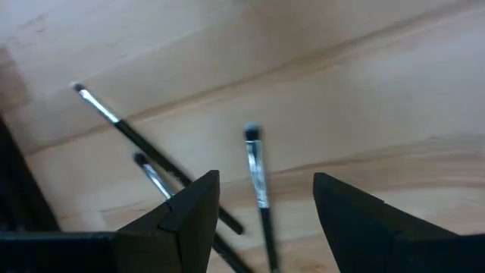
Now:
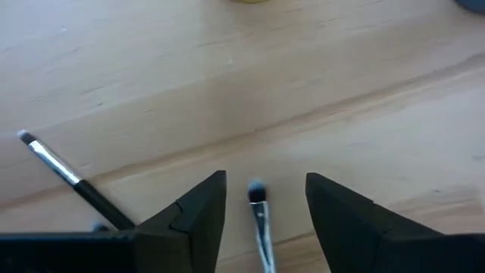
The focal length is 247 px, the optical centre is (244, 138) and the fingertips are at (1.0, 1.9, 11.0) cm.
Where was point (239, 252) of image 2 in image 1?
[239, 177]
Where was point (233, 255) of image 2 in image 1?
[232, 181]
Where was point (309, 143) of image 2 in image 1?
[304, 89]
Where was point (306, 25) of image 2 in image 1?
out of view
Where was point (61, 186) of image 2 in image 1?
[105, 124]
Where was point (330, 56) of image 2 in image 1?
out of view
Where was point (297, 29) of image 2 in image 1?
out of view
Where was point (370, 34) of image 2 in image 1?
out of view
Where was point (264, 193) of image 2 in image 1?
[259, 133]
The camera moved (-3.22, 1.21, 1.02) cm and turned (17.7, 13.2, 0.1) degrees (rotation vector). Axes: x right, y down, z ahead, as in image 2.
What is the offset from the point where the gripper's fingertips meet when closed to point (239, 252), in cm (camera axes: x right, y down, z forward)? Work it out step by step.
In image 1: (239, 177)
Lens distortion: small
With the camera's turn undone = (239, 177) rotated by (-17.7, -13.2, -0.1) degrees = (177, 265)
Shift in x = 177 - 239 = -62 px
Pixels from centre = 177 - 244 = -67 px
Depth = (focal length * move right - pixels from centre * move ahead) / shift = (247 * (-3.22) - (-67) * 1.02) / (-62) = (-795.34 - (-68.34)) / (-62) = -727 / (-62) = 11.7 cm
Right of the camera = (x - centre x) * depth / focal length = (239 - 244) * 11.7 / 247 = -0.2 cm
Down from the camera = (y - centre y) * depth / focal length = (252 - 138) * 11.7 / 247 = 5.4 cm
Offset = (right, down, depth) - fingertips = (-0.2, 5.4, 11.7) - (1.0, 1.9, 11.0) = (-1.2, 3.5, 0.7) cm
Between the fingers? no
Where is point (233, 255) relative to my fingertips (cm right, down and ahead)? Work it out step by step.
In image 1: (232, 181)
Lens distortion: small
With the camera's turn undone = (232, 181) rotated by (-17.7, -13.2, -0.1) degrees = (168, 271)
Shift in x = 168 - 233 = -65 px
Pixels from centre = 168 - 244 = -76 px
Depth = (focal length * move right - pixels from centre * move ahead) / shift = (247 * (-3.22) - (-76) * 1.02) / (-65) = (-795.34 - (-77.52)) / (-65) = -717.82 / (-65) = 11.0 cm
Right of the camera = (x - centre x) * depth / focal length = (233 - 244) * 11.0 / 247 = -0.5 cm
Down from the camera = (y - centre y) * depth / focal length = (255 - 138) * 11.0 / 247 = 5.2 cm
Offset = (right, down, depth) - fingertips = (-0.5, 5.2, 11.0) - (1.0, 1.9, 11.0) = (-1.5, 3.3, 0.0) cm
Between the fingers? no
